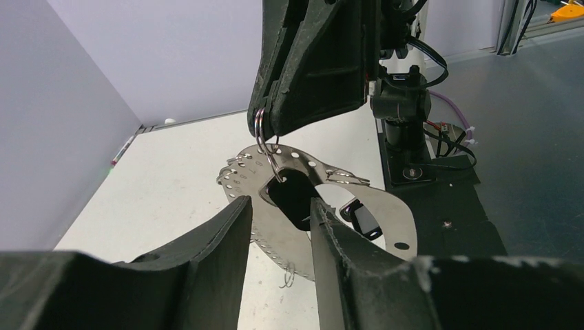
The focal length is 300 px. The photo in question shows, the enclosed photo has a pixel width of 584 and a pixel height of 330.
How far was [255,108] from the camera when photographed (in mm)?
144

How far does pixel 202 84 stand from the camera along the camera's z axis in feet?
2.808

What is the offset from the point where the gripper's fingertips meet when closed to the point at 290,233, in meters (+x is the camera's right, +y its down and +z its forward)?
(0.005, 0.021, 0.025)

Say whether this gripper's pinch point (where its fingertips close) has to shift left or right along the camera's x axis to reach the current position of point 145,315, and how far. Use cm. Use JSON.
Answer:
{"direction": "left", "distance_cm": 2.0}

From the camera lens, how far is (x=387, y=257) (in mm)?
75

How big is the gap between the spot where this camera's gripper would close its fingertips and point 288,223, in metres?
0.025

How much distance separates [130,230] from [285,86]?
0.597 metres

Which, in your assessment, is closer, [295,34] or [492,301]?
[492,301]

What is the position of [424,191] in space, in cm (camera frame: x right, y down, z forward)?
(20.9, 3.5, 46.3)

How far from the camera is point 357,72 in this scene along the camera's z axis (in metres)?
0.181

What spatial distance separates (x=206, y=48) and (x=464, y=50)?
25.26 inches

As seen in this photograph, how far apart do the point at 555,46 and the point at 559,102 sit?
0.203m

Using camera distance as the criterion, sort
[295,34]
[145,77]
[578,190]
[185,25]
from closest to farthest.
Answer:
1. [295,34]
2. [578,190]
3. [185,25]
4. [145,77]

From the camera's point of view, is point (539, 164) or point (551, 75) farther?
point (551, 75)

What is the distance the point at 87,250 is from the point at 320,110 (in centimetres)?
64.9

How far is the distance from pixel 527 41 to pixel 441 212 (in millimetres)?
529

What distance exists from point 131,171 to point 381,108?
0.651 metres

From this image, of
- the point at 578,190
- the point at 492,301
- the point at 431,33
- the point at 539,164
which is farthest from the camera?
the point at 431,33

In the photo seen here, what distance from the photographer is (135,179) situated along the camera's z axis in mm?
743

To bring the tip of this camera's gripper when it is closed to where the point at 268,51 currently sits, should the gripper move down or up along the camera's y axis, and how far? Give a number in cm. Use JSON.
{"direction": "up", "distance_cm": 8.0}

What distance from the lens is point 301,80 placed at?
148 mm

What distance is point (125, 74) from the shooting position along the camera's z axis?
0.863 meters

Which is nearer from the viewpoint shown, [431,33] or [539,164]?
[539,164]

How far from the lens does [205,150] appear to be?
0.736 metres

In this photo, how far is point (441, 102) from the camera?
606 mm

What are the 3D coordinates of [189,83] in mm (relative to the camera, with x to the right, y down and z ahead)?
(-292, -247, 861)

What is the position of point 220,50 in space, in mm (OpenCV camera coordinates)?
(-185, -311, 779)
